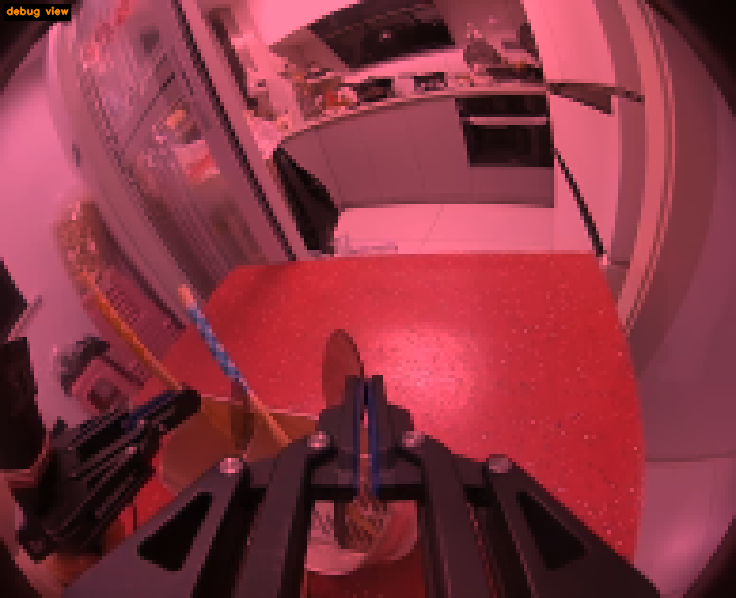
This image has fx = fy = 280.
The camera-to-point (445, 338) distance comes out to 0.317 m.
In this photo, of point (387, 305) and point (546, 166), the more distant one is point (546, 166).
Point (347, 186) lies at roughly 2.029 m from the camera.
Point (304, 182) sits 0.861 m from the camera.
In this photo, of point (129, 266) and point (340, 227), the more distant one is point (340, 227).
